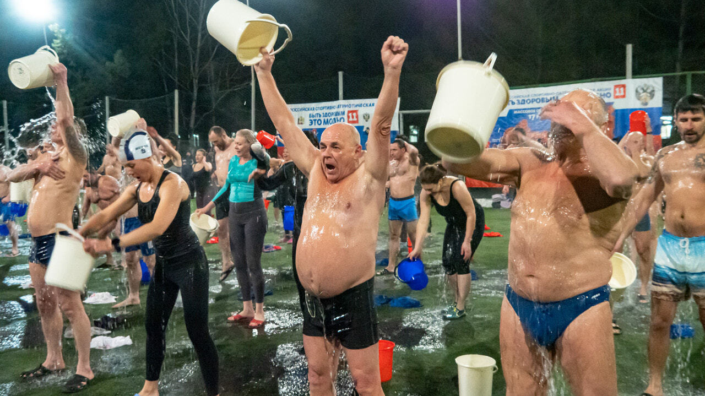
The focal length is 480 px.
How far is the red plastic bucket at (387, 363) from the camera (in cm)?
402.0
